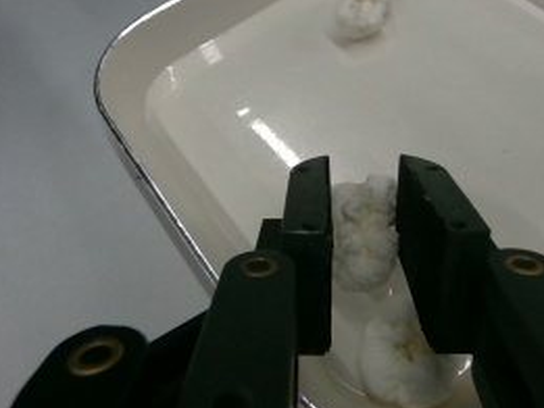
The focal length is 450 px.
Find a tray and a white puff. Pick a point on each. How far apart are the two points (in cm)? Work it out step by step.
Tray: at (530, 78), depth ≈ 14.6 cm
White puff: at (361, 11), depth ≈ 15.3 cm
Gap in the image plane ≈ 5.9 cm
Depth gap = 15.3 - 14.6 = 0.7 cm
Total distance = √(gap in the image plane² + depth gap²) = √(5.9² + 0.7²) = 5.9 cm
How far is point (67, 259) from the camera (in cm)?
12.9
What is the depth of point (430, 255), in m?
0.076
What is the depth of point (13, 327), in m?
0.120
